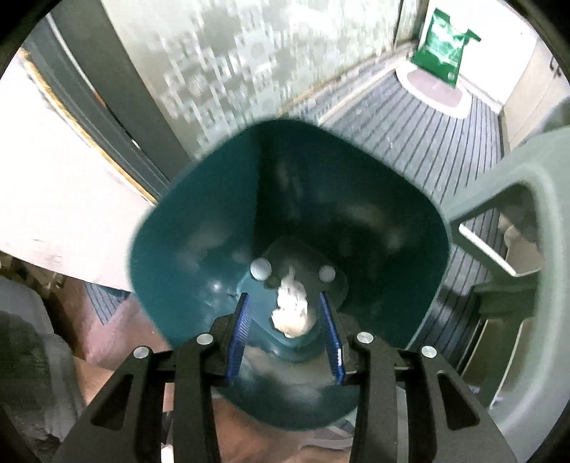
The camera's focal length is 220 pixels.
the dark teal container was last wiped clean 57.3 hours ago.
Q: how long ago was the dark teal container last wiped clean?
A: it was last wiped clean 57.3 hours ago.
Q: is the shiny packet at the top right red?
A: no, it's green.
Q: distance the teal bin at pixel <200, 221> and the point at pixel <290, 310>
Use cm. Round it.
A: 24 centimetres
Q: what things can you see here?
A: there's a dark teal bin with a small whitish item inside, black gripper fingers, a shiny green packet, a striped grey surface and a pale green frame on the right.
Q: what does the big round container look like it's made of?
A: it looks like it's made of smooth plastic.
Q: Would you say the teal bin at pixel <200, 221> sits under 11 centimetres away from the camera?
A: Nope
